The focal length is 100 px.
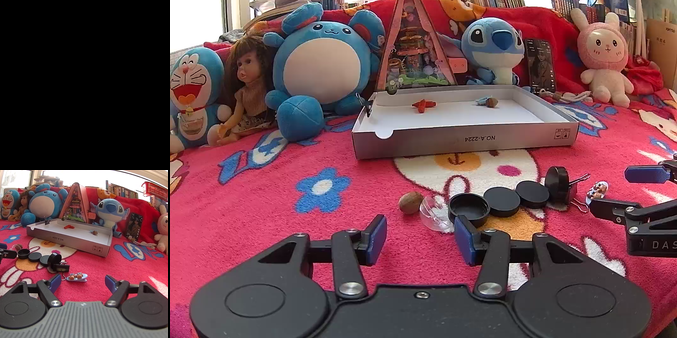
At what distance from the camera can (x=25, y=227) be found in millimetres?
386

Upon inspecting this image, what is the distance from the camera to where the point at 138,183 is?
1.643 ft

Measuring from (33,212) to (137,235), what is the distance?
0.592 m

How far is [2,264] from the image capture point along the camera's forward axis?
0.163 meters

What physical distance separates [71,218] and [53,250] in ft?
0.983

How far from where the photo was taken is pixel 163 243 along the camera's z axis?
14.65 inches

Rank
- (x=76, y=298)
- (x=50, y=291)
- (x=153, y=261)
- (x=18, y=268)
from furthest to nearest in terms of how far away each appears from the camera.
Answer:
(x=153, y=261), (x=18, y=268), (x=76, y=298), (x=50, y=291)

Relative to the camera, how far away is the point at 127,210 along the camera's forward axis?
1.508ft

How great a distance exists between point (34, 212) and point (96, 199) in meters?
0.363

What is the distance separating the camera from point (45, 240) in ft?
0.978

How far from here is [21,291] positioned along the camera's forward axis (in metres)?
0.074

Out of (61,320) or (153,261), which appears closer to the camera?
(61,320)

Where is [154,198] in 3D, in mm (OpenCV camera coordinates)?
(447, -352, 407)

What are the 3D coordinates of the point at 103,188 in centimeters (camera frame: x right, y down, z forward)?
(12.2, -40.2, 48.9)

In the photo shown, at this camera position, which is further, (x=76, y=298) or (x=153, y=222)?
(x=153, y=222)

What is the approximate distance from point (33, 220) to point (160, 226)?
0.677m

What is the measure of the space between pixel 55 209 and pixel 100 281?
1.479 ft

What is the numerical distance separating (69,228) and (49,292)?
0.417m

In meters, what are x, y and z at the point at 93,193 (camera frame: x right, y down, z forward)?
(0.056, -0.362, 0.496)

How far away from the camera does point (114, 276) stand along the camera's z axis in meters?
0.199

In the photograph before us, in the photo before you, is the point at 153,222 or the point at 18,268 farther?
the point at 153,222

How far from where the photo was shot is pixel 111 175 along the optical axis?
1.852 feet

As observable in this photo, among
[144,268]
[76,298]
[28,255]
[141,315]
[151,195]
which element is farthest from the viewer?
[151,195]
